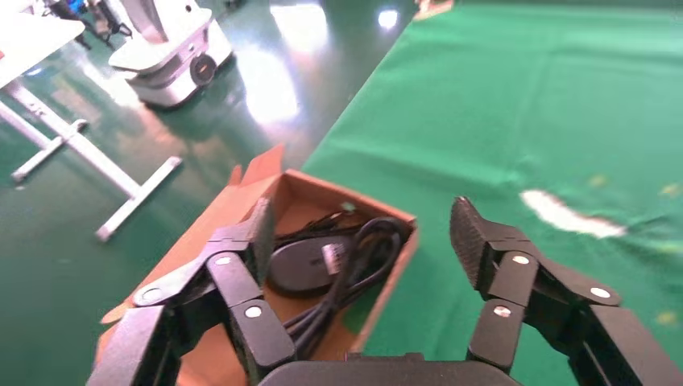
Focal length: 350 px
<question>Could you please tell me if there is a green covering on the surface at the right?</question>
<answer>Yes, the surface at the right has a green covering.</answer>
<question>What's the depth of the spot at (304, 262) in this frame?</question>
<answer>about 39.2 cm</answer>
<question>what is distance between the point at (494, 109) and the point at (481, 199)</question>
<answer>about 14.9 cm</answer>
<question>So how far is the point at (633, 23) from the spot at (304, 262)?</question>
<answer>about 58.5 cm</answer>
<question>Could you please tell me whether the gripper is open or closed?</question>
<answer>It is open.</answer>
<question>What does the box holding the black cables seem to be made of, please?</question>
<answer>The box seems to be made of cardboard.</answer>
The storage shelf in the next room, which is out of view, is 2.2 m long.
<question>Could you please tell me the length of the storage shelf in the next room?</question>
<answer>The storage shelf in the next room is 2.2 m long.</answer>
